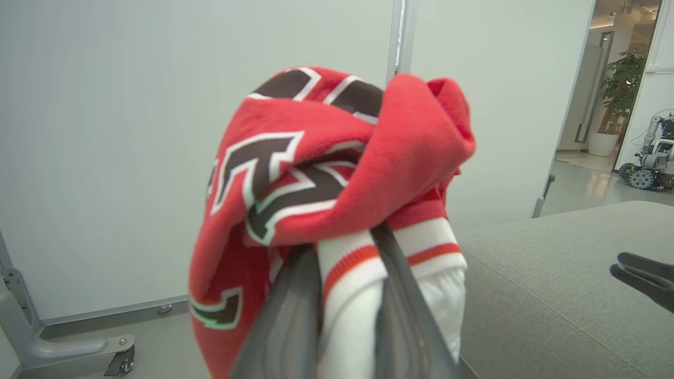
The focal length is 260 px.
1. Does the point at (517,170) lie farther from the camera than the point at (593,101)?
no
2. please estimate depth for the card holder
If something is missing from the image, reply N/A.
N/A
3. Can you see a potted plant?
yes
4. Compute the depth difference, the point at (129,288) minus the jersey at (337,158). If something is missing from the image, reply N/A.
roughly 22.6 in
